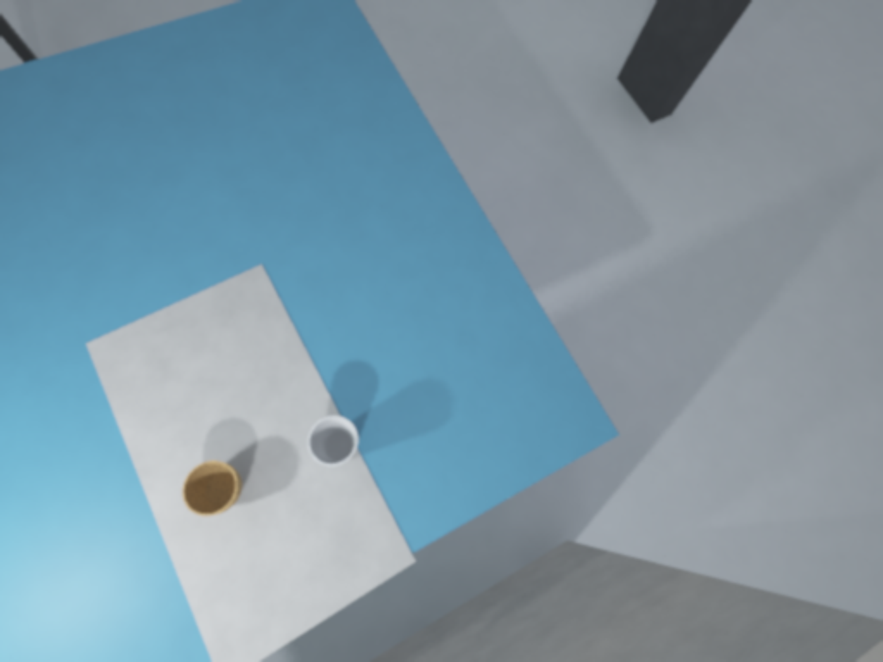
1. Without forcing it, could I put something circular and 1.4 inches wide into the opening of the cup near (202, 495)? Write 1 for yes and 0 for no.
1
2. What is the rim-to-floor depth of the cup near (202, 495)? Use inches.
2.4 inches
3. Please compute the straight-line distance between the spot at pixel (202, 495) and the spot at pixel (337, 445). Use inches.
8.9 inches
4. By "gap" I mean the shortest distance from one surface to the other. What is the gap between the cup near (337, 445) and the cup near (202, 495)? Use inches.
4.7 inches
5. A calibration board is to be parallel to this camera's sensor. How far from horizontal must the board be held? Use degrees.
19 degrees
